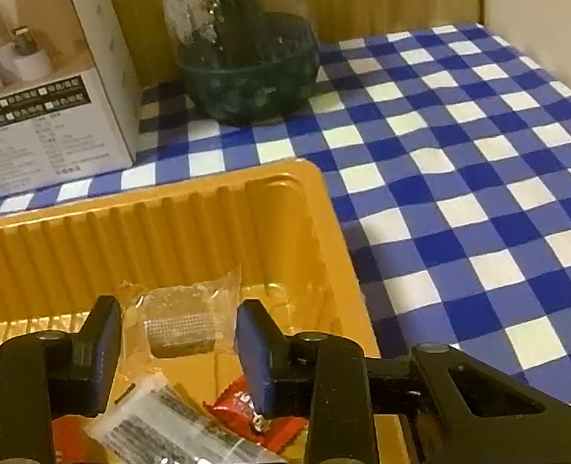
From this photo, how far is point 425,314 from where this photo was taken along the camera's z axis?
29.9 centimetres

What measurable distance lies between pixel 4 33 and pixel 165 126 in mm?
172

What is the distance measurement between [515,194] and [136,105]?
33.9 cm

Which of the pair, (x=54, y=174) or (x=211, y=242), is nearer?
(x=211, y=242)

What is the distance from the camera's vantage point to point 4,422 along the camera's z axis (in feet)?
0.21

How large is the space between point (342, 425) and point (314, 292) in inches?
7.74

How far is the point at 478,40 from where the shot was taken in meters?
0.54

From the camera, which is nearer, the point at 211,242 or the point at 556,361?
the point at 556,361

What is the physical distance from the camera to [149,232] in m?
0.31

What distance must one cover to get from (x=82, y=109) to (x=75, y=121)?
12 mm

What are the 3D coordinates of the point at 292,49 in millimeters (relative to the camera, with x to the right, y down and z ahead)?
(9, -144, 427)

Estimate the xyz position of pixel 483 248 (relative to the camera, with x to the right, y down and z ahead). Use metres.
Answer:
(0.123, 0.012, 0.329)

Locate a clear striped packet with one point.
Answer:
(166, 422)

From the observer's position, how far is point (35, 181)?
434 mm

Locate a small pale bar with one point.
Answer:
(180, 321)

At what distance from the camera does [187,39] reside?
1.346 ft

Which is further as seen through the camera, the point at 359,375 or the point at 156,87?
the point at 156,87

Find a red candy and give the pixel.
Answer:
(244, 407)

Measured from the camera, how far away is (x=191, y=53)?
0.42m

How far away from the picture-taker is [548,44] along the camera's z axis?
47.5 centimetres
